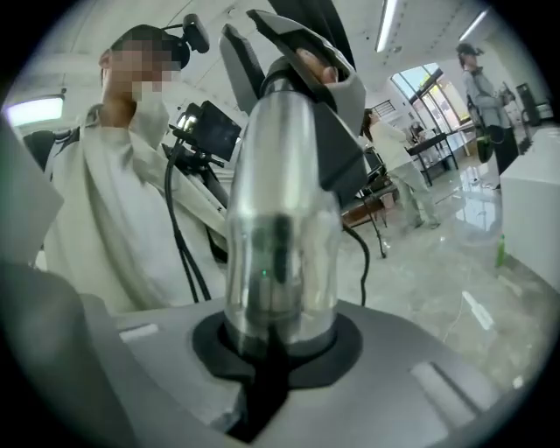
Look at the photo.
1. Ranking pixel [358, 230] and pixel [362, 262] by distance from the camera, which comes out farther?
pixel [358, 230]
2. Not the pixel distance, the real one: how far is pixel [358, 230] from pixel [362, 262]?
about 3 feet
